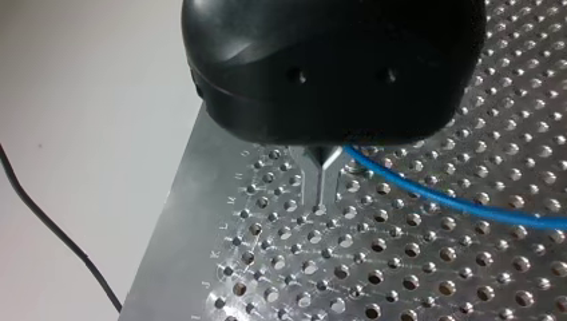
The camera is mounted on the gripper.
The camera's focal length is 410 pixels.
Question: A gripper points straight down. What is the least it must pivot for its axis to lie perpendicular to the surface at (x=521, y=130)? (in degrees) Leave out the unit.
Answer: 0

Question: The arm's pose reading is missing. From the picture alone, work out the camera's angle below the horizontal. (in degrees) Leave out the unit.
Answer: 56

